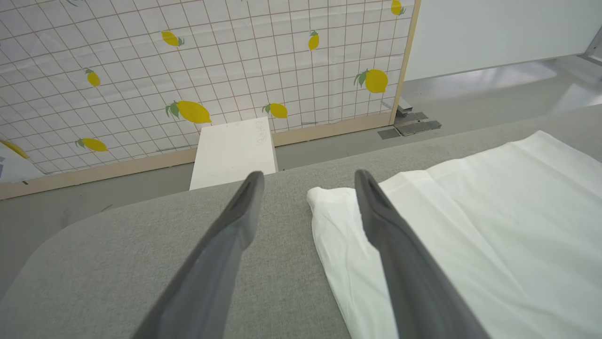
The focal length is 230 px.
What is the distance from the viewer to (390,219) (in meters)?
0.080

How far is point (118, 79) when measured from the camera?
22.95 inches

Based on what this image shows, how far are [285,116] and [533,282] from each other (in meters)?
0.675

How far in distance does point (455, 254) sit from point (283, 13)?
1.936 feet

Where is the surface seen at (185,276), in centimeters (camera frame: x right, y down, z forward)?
(-3.0, 3.1, 6.1)

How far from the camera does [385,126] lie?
2.849ft

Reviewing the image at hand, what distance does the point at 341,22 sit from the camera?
1.934ft

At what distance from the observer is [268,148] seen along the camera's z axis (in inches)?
25.28

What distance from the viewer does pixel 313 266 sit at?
20.7 cm

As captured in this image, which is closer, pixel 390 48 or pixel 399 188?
pixel 399 188

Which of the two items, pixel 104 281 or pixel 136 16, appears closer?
pixel 104 281

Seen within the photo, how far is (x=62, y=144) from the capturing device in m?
0.675

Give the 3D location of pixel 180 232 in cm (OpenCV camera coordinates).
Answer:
(-12.8, 7.7, 24.9)

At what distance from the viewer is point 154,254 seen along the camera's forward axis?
0.233 metres

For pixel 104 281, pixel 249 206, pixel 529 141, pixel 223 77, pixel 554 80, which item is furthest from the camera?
pixel 554 80

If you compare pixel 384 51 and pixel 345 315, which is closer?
pixel 345 315

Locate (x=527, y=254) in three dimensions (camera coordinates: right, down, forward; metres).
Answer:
(0.198, 0.081, 0.189)

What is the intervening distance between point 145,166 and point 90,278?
662 millimetres

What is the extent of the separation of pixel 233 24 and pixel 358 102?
436 mm

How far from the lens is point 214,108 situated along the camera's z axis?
0.693 m

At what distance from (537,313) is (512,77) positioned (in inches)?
51.42

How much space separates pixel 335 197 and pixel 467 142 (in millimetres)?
212

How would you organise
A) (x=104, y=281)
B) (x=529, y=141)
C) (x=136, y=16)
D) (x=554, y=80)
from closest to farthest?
1. (x=104, y=281)
2. (x=529, y=141)
3. (x=136, y=16)
4. (x=554, y=80)
